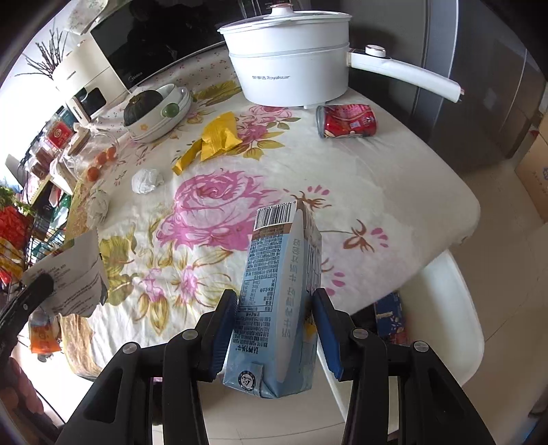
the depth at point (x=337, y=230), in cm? That's 21.7 centimetres.
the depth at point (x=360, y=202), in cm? That's 22.5 centimetres.
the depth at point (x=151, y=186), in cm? That's 29.7 centimetres.
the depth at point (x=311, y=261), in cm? That's 12.7 centimetres.
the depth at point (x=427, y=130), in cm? That's 31.8 centimetres.
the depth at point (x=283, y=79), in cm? That's 25.9 centimetres.
